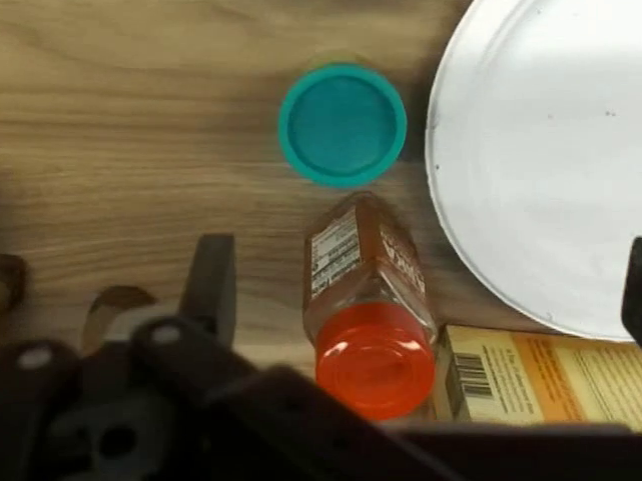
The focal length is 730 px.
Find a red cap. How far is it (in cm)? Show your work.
Position in the image: (374, 344)
Edges: (316, 361), (434, 361)
Span in the image = 434 - 316 = 118 px
Actual span ≈ 4.2 cm
Distance = focal length × actual span / span in the image = 730 × 4.2 / 118 = 26.0 cm
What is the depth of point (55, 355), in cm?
10.7
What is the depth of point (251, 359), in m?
0.394
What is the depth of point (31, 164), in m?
0.355
